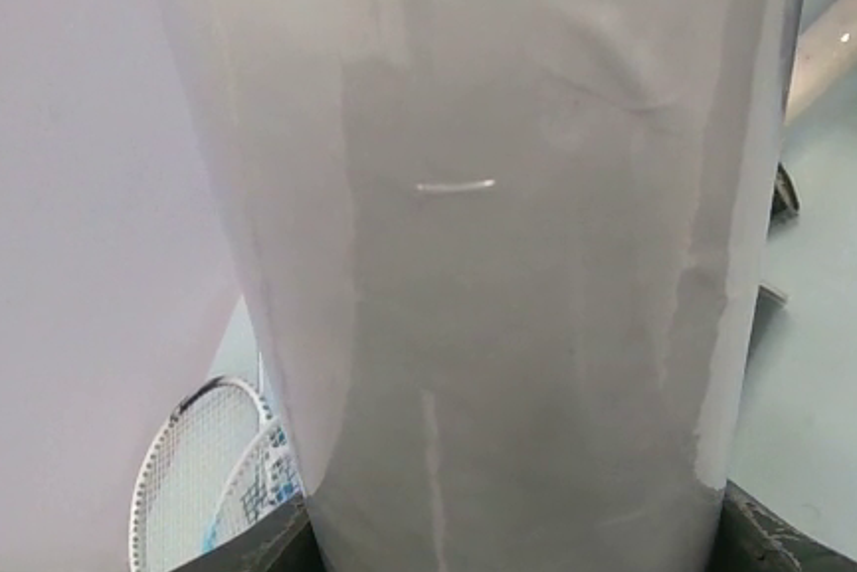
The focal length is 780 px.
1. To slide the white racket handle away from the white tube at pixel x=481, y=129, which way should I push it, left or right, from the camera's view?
right
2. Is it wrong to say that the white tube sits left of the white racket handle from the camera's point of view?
no
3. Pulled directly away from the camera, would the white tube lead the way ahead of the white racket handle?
no
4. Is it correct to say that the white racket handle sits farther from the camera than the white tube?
yes
